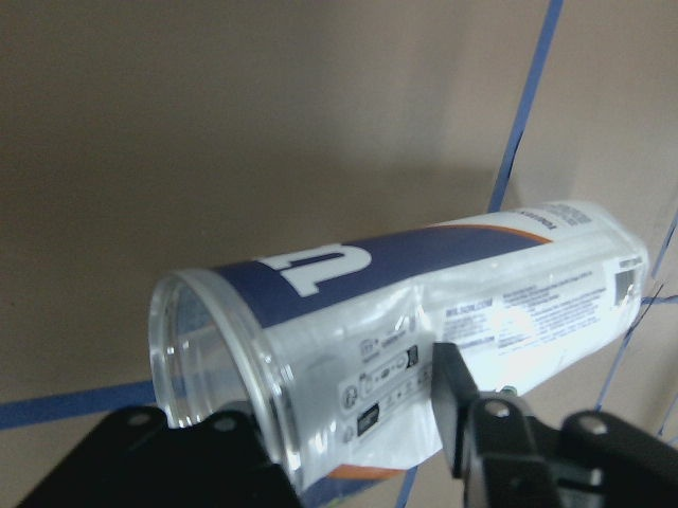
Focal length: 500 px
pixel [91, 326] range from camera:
0.159 m
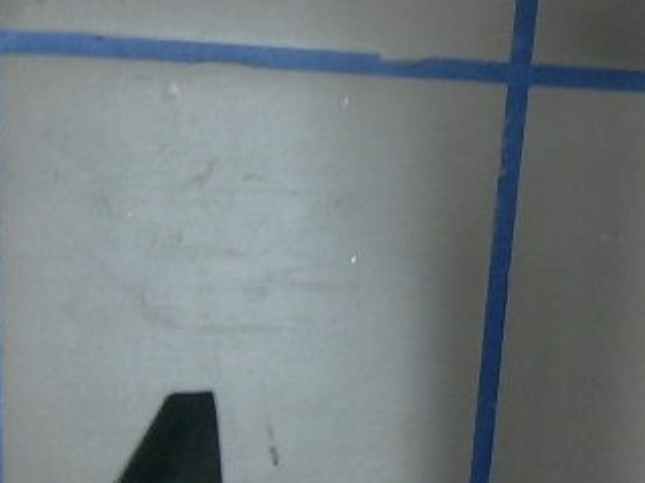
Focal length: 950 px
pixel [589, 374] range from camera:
0.456 m
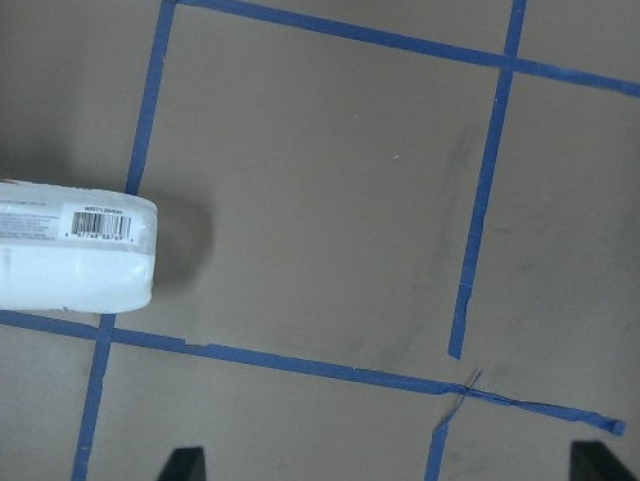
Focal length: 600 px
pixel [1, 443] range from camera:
0.417 m
